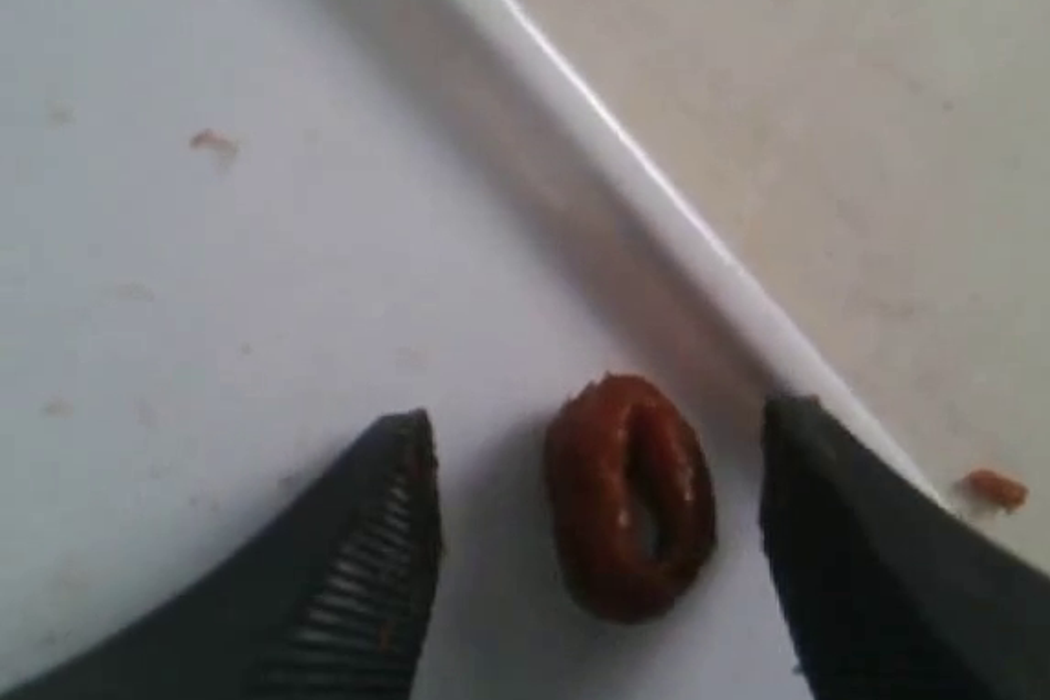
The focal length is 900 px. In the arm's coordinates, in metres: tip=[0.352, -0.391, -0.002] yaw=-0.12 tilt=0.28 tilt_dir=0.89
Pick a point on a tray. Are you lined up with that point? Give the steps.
Tray: at (222, 310)
Where the gripper would land: (596, 472)
Offset right in the picture: about -0.049 m
Offset up in the picture: about 0.020 m
Picture right, in the arm's axes = (cos(yaw), sin(yaw)) = (cos(-0.12), sin(-0.12)) = (0.993, -0.120)
Picture up, in the arm's axes = (-sin(yaw), cos(yaw)) = (0.120, 0.993)
Move = offset right * picture right + offset up * picture up = -0.049 * (0.993, -0.120) + 0.020 * (0.120, 0.993) = (-0.046, 0.026) m
New position = tip + move = (0.352, -0.391) + (-0.046, 0.026) = (0.306, -0.365) m
Distance to move = sqrt((-0.046)^2 + 0.026^2) = 0.053 m
Lined up (within 0.02 m)? 0.053 >= 0.02, so no
